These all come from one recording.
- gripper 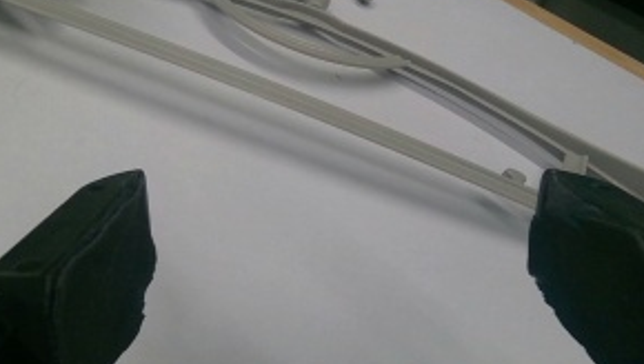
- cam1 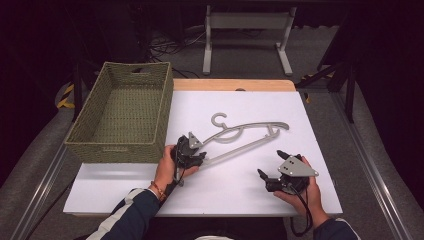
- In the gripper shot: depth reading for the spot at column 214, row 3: 0.26 m
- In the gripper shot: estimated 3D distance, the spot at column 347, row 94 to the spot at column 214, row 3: 0.09 m
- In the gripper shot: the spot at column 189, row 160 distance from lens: 0.19 m
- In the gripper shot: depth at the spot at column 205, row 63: 0.22 m
